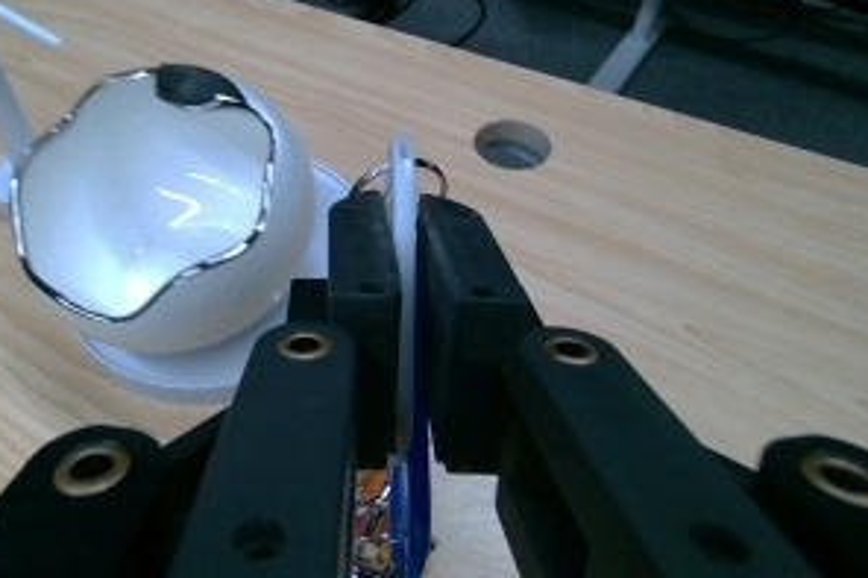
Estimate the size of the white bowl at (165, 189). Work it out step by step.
True span ≈ 12.4 cm
Edge pixels: (57, 315), (274, 110)
Span in the image = √((274 - 57)² + (315 - 110)²) = 299 px
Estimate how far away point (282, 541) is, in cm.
4.8
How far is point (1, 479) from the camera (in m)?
0.283
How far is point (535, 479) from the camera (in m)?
0.069
